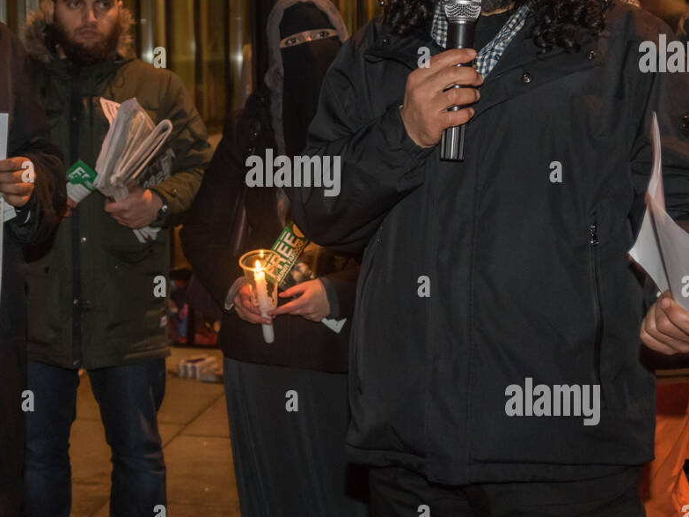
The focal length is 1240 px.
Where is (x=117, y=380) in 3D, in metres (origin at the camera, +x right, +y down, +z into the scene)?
(-0.92, 0.50, 5.05)

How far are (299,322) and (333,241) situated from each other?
1.37 meters

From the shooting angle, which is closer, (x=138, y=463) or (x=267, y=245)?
(x=267, y=245)

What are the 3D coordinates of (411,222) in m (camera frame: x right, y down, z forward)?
(0.14, -0.08, 2.60)

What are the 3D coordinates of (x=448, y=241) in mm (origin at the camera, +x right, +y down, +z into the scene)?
(211, -34, 2537)

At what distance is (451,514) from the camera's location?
2.63 meters

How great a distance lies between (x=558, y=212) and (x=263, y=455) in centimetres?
194

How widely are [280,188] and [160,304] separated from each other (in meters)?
1.26

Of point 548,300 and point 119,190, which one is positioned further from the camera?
point 119,190

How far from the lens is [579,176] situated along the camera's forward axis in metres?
2.54

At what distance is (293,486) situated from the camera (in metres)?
4.16

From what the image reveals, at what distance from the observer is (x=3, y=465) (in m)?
3.85

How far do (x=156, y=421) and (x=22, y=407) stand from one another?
1.22m

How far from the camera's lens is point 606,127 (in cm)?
253

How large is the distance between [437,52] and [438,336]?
60cm

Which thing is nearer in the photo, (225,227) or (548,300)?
(548,300)

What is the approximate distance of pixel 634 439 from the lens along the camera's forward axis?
8.36 feet

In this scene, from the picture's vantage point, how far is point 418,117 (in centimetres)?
237

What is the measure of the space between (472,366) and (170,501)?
374 centimetres

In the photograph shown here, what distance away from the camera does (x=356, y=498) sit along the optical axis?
13.4 ft

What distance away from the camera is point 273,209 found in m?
4.16

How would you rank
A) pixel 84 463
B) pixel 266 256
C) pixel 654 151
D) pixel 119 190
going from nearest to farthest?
pixel 654 151 < pixel 266 256 < pixel 119 190 < pixel 84 463

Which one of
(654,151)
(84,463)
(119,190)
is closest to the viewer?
(654,151)
